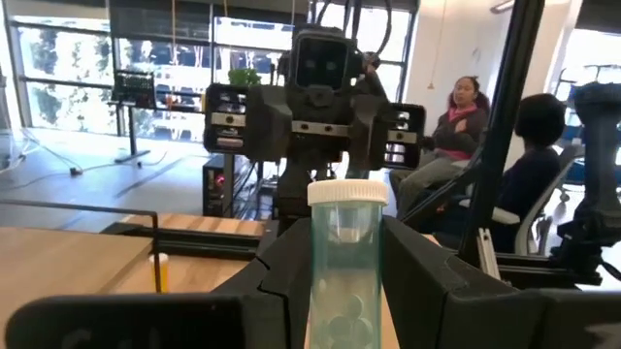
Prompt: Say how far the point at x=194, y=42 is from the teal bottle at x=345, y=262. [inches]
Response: About 178.4 inches.

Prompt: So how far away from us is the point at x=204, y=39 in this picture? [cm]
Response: About 399.0 centimetres.

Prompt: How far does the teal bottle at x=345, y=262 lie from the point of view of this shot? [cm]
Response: About 9.6 centimetres.

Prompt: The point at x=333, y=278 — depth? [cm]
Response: About 9.6 centimetres.

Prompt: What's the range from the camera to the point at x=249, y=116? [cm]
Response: About 24.6 centimetres.

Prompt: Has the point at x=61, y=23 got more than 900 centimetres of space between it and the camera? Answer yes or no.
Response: No.

